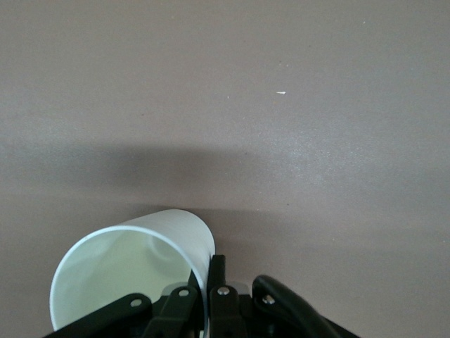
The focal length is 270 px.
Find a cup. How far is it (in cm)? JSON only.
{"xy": [150, 253], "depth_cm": 19.9}
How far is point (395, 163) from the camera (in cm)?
19.9
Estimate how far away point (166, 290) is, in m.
0.183
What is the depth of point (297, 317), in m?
0.098
